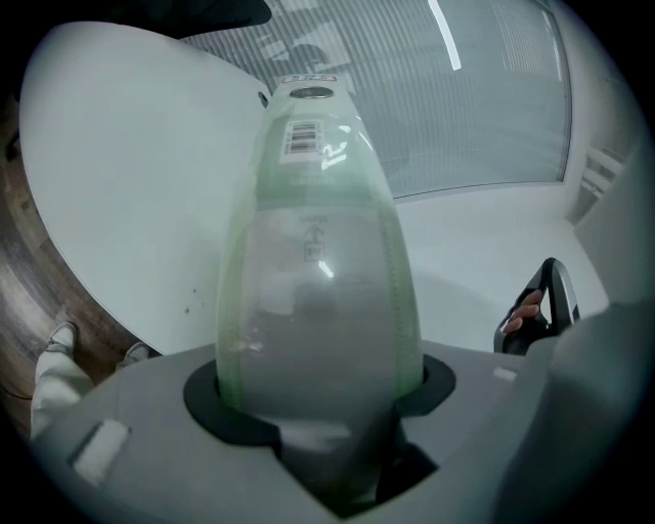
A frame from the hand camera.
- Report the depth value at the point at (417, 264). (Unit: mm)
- approx. 581 mm
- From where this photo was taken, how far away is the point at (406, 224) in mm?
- approx. 664 mm
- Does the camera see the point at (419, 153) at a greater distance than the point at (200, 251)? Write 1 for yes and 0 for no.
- 1
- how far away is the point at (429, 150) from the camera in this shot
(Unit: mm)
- approx. 447 mm
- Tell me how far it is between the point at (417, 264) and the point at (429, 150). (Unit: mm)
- approx. 455 mm
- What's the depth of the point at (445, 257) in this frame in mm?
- approx. 552 mm
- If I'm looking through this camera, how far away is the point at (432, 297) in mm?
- approx. 495 mm
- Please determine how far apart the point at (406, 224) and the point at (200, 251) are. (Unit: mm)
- approx. 754 mm
